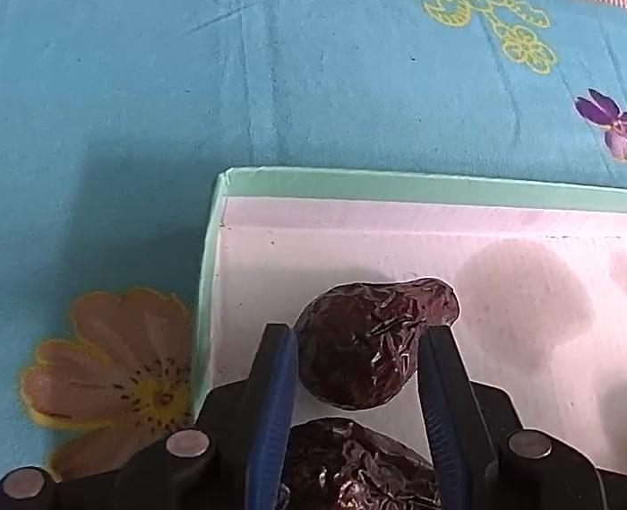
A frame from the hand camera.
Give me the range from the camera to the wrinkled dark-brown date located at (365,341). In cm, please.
13.5 cm, roughly.
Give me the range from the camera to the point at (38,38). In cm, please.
19.0 cm, roughly.
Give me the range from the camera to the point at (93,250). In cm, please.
16.6 cm, roughly.
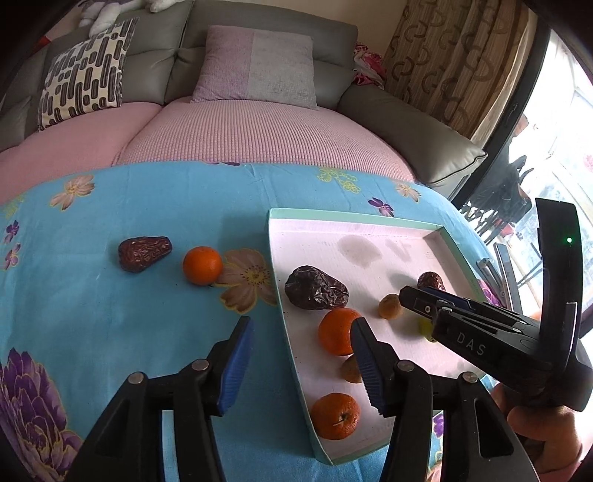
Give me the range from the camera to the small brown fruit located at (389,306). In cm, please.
20.3 cm, roughly.
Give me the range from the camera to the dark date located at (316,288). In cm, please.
17.9 cm, roughly.
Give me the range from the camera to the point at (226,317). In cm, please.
17.9 cm, roughly.
